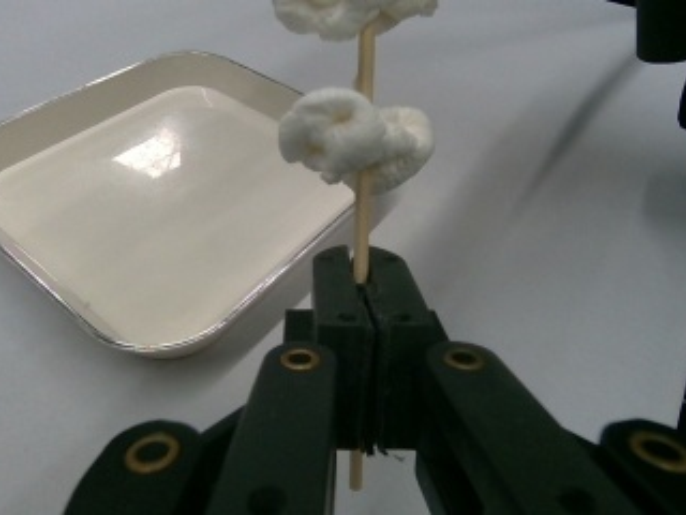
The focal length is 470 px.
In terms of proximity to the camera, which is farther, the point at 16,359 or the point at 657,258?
the point at 657,258

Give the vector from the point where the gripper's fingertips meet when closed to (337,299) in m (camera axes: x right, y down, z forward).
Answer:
(-0.002, 0.001, -0.026)

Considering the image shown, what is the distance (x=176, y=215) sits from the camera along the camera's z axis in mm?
190

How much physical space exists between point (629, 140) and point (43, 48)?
1.164ft

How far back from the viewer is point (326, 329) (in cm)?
7.9

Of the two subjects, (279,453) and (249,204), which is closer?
(279,453)

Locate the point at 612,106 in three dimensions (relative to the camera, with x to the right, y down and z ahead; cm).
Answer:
(16.4, -9.3, 29.8)

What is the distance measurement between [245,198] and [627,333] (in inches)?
6.29

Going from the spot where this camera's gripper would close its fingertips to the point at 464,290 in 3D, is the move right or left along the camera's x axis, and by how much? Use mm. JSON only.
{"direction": "right", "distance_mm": 46}

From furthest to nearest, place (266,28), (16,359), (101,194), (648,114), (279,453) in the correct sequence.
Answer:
1. (266,28)
2. (648,114)
3. (101,194)
4. (16,359)
5. (279,453)

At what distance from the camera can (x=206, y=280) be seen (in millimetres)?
171

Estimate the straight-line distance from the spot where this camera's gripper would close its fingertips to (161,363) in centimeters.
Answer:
7.6

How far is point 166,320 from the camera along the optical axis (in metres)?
0.158

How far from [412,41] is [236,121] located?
0.162 meters

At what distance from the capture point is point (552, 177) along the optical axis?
0.242 meters

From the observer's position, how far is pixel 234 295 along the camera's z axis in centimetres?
16.8

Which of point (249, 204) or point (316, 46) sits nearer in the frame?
point (249, 204)

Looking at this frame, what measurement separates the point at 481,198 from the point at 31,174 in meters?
0.207

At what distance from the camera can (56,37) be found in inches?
11.23

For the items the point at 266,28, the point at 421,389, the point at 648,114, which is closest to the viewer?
the point at 421,389

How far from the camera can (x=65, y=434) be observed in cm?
13.0

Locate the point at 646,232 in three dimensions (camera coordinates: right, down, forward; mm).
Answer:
(137, -11, 221)

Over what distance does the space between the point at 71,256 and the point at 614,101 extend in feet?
1.043

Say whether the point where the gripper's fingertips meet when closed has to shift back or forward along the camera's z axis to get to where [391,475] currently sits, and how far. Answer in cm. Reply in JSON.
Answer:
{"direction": "forward", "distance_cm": 2.1}

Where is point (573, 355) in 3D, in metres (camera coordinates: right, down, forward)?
(0.082, 0.035, 0.172)

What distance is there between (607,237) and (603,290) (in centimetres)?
3.4

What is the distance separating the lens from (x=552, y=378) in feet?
0.538
